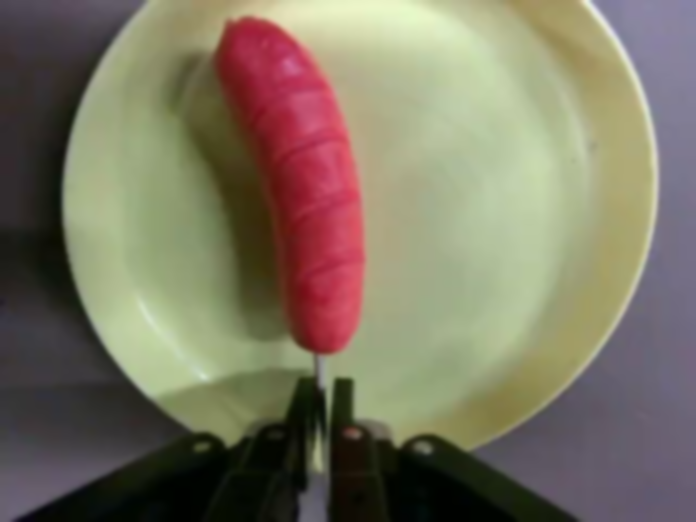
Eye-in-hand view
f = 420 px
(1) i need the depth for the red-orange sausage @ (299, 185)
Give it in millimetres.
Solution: About 113 mm.
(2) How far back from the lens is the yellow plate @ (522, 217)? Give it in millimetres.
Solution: About 150 mm.
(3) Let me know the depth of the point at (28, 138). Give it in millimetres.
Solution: About 129 mm.
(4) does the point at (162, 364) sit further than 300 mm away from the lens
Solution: No.
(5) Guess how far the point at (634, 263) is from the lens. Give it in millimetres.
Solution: About 144 mm.
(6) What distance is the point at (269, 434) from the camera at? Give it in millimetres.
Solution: About 109 mm.
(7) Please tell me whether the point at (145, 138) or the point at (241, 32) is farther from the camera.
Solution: The point at (145, 138).
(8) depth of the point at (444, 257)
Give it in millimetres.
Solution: About 154 mm.
